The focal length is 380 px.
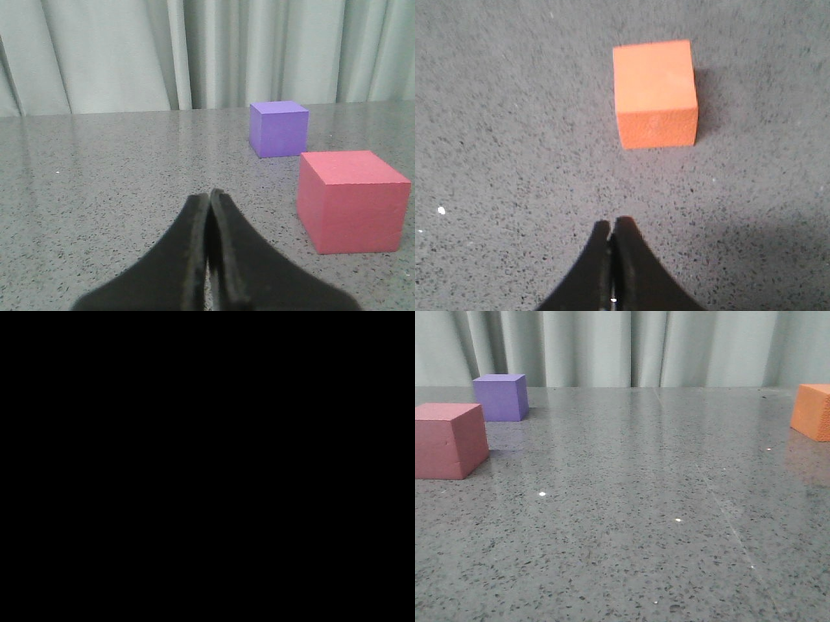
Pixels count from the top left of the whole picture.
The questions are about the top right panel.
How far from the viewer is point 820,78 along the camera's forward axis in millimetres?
332

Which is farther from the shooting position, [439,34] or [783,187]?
[439,34]

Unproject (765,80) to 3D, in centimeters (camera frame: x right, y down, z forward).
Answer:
(12.5, -6.6, 33.5)

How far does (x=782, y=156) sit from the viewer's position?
30.3 cm

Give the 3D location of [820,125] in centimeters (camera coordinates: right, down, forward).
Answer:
(16.0, -2.5, 31.2)

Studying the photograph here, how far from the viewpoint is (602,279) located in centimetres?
8.2

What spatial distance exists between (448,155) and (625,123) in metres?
0.167

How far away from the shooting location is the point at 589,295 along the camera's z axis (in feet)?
0.246

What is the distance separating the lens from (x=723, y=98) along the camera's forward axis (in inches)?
13.07

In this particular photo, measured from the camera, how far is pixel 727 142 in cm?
31.3

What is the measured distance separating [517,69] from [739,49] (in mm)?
213

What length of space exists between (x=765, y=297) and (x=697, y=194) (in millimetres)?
83

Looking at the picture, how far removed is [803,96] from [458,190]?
30.1cm

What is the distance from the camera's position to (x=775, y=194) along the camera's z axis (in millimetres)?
290

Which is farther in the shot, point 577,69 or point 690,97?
point 577,69

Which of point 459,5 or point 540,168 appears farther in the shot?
point 459,5

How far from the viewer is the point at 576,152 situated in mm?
321

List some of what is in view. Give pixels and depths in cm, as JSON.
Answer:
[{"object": "orange block", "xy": [655, 92], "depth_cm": 27.0}, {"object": "counter", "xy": [486, 123], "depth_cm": 34.3}]
